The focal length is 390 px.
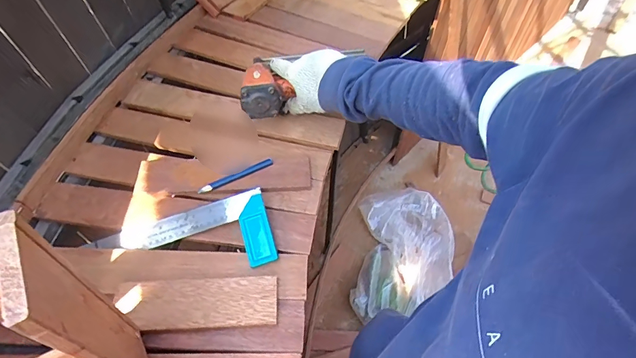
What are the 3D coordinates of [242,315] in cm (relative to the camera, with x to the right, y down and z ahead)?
(-9.6, 17.2, 48.8)

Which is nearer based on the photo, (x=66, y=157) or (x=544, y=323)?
(x=544, y=323)

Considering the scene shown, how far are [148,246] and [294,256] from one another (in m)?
0.219

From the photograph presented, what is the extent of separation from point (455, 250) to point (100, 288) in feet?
4.112

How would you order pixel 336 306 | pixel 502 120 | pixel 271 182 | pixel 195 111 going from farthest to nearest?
pixel 336 306 → pixel 195 111 → pixel 271 182 → pixel 502 120

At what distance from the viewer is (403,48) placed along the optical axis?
6.020 ft

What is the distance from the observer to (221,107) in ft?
2.341

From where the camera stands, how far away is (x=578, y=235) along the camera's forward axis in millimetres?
204

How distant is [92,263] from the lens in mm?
541

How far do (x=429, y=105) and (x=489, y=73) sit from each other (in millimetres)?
84

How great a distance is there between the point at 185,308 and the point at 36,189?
0.321 meters

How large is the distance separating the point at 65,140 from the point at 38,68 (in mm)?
128

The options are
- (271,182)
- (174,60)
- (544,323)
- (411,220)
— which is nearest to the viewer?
(544,323)

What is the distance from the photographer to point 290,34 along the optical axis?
886mm

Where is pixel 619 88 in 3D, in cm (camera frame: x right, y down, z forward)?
(18.5, -5.6, 23.9)

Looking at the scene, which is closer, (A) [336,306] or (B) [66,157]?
(B) [66,157]

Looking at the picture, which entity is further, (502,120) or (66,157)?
(66,157)

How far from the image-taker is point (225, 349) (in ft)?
1.563

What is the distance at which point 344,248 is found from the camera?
58.01 inches

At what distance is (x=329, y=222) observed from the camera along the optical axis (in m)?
1.443

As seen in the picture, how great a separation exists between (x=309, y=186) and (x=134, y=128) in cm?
35.2

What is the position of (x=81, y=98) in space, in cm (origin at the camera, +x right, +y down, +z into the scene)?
(-42.9, -14.6, 70.3)

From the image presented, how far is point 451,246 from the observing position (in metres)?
1.462
